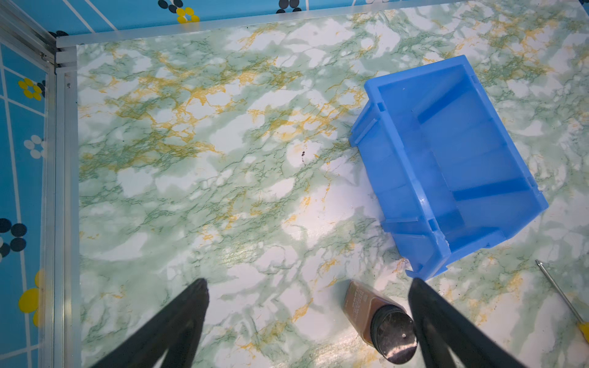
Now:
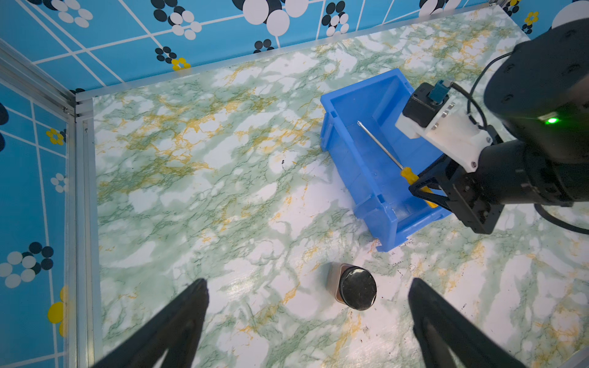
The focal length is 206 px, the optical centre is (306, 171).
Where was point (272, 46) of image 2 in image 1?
[300, 7]
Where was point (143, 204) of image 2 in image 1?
[134, 186]
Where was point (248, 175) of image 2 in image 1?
[261, 165]
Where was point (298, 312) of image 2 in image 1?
[309, 333]
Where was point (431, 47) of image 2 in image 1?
[488, 33]
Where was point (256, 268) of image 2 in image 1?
[264, 277]
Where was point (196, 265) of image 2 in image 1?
[194, 266]
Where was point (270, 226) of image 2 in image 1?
[283, 229]
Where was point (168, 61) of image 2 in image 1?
[172, 9]
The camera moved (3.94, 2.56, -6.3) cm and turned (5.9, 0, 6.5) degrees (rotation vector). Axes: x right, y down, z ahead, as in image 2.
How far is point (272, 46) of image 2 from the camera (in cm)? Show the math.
Match in image 1: (300, 7)
Lens distortion: small, but non-square pixels can throw off triangulation
Estimated depth ≈ 51.8 cm
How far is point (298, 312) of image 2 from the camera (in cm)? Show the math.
Match in image 1: (309, 333)
Lens distortion: small, but non-square pixels can throw off triangulation
Estimated depth ≈ 31.8 cm
